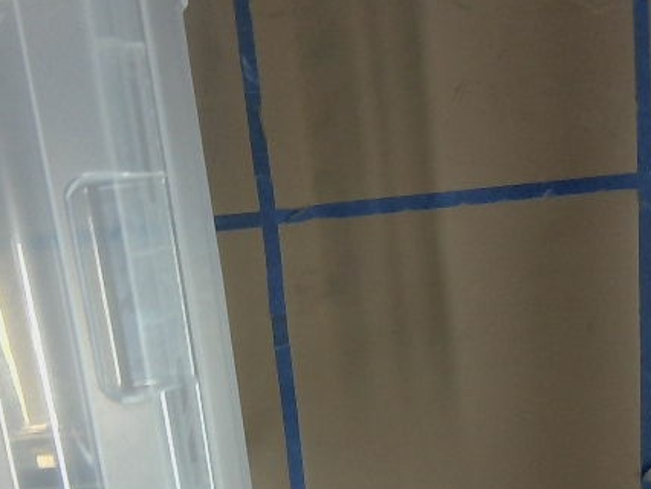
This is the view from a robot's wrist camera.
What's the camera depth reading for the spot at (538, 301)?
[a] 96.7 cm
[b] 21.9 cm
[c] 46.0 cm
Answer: [c]
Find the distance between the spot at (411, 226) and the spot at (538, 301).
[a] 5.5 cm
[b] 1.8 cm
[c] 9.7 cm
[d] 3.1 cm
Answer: [c]
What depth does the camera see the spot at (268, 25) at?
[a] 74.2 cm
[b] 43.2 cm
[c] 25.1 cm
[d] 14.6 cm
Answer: [b]
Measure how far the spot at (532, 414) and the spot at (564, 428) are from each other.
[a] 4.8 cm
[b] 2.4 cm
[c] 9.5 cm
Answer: [b]
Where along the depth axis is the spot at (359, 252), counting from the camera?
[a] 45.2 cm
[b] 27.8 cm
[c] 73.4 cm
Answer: [a]
